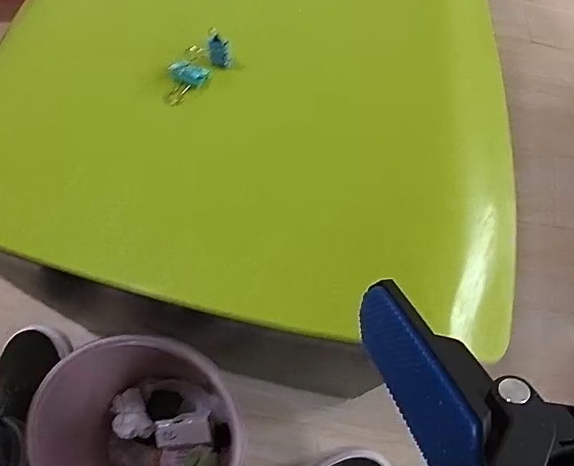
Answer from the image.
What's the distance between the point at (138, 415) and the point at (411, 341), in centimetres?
approx 51.4 centimetres
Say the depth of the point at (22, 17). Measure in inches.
15.3 inches.
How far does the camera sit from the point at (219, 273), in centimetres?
I'd say 28.5 centimetres.
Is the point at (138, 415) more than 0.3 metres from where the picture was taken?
Yes.
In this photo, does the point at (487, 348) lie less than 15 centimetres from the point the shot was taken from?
No.
